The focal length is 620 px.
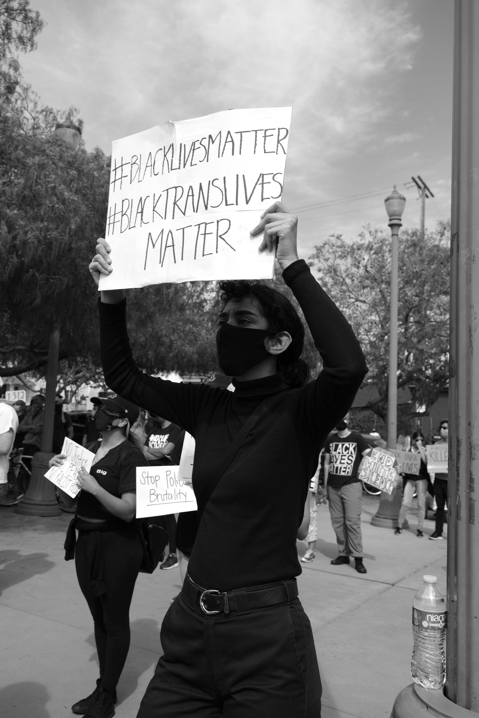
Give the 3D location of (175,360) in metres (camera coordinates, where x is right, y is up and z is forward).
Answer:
(-1.72, -0.03, 16.62)

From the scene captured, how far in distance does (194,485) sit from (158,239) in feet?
3.17

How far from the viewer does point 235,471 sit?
1932mm

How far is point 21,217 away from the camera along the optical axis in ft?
22.9

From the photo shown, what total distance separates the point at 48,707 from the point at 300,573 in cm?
270

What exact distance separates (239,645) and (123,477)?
220cm

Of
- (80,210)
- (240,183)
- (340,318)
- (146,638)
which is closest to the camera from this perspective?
(340,318)

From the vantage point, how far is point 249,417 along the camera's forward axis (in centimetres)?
208

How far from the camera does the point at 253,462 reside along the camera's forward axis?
1.93 meters

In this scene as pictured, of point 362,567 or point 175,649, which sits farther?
point 362,567

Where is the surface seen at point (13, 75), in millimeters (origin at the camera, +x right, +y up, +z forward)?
(-2774, 3477, 7590)

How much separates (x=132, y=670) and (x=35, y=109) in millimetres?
6695

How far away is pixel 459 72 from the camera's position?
2154mm

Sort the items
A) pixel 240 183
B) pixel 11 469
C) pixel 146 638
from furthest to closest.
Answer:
1. pixel 11 469
2. pixel 146 638
3. pixel 240 183

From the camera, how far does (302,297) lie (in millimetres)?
1861

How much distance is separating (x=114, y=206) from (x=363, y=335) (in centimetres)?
1684

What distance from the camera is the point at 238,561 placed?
187 centimetres

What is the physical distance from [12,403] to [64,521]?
10.6 meters

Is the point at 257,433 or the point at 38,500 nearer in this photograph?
the point at 257,433

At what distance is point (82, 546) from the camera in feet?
12.5

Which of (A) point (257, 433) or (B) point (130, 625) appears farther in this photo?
(B) point (130, 625)

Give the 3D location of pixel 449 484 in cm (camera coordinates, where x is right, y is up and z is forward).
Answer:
(70, -42, 208)

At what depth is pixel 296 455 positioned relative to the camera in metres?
1.97
